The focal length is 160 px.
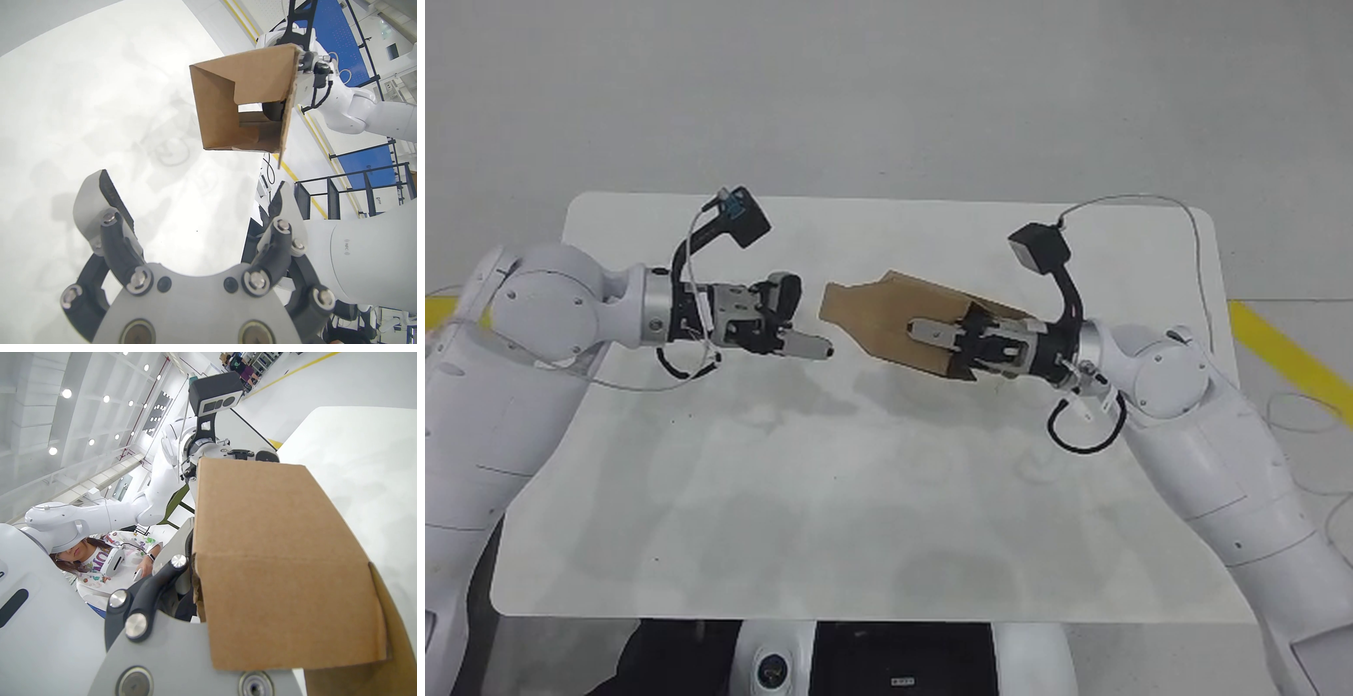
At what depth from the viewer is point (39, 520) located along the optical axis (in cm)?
37.3

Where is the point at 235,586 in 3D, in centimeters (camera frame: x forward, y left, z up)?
(6.3, -1.0, -2.4)

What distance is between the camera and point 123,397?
192.82 inches

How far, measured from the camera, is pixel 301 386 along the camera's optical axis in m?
1.782

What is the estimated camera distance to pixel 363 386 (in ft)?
3.286

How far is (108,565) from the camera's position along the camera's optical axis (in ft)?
2.633

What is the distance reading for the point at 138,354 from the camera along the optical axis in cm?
424.4

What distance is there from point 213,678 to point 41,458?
5.963m

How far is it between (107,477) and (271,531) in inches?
279.83

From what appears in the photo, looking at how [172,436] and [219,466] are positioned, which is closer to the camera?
[219,466]

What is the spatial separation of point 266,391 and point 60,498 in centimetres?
633.9

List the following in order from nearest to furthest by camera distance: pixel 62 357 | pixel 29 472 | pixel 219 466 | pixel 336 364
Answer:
pixel 219 466 < pixel 336 364 < pixel 62 357 < pixel 29 472

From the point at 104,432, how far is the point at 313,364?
6194mm

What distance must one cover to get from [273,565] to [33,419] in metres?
5.484

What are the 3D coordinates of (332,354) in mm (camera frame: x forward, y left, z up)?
(1478, -1383, 1852)

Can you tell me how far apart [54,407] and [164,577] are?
5652mm

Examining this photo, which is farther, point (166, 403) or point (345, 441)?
point (166, 403)

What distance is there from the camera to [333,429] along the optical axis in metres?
0.365

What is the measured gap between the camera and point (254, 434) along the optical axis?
4.376 ft

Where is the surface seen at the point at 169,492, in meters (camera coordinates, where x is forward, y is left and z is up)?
(0.469, 0.119, 0.095)

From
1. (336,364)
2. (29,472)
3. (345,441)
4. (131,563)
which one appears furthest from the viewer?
(29,472)

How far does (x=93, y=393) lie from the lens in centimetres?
388.6

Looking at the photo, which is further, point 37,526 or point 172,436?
point 37,526
